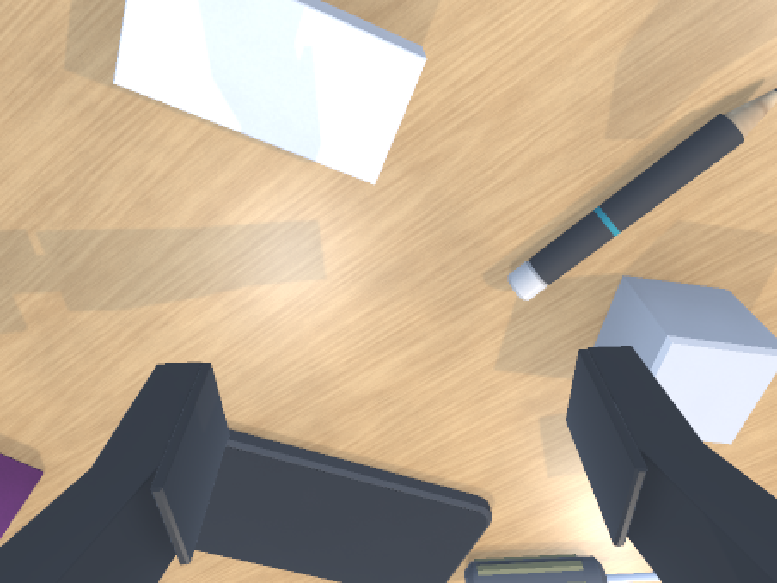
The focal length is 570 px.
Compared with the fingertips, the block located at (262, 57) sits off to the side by 3 cm left.
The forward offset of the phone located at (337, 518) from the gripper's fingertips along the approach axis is 6 cm.
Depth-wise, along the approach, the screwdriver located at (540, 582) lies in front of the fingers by 5 cm.
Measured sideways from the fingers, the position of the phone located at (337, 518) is 2 cm left.
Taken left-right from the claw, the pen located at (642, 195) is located 7 cm right.
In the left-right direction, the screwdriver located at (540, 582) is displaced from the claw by 6 cm right.
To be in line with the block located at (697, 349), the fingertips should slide 8 cm right.
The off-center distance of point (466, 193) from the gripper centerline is 2 cm right.
